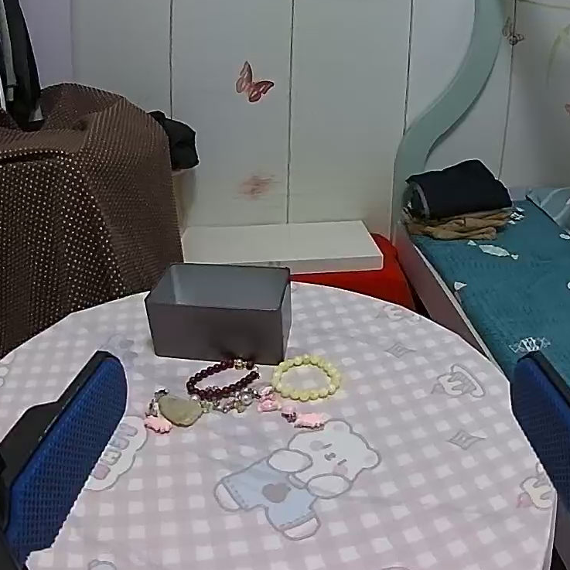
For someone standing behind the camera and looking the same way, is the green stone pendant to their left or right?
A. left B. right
A.
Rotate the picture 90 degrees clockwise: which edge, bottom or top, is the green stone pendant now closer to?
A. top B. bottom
A.
